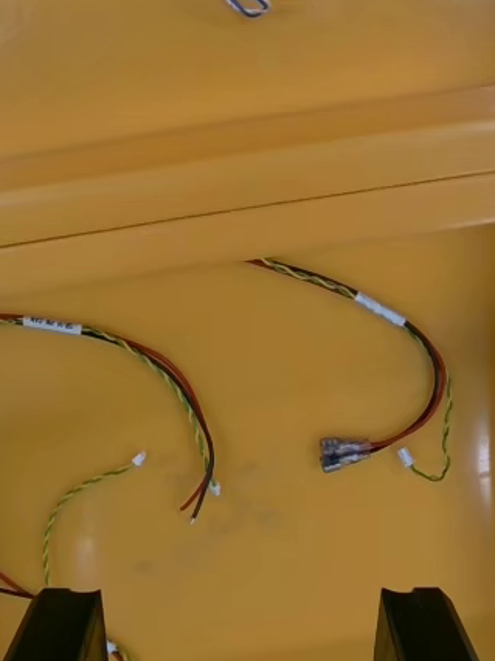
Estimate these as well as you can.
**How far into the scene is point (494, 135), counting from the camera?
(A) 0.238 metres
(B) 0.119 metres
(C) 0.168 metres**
(C)

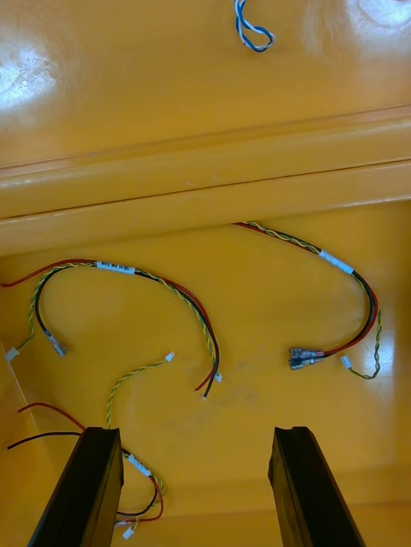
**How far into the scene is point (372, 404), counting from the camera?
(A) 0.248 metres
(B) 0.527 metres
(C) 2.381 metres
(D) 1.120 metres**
(A)

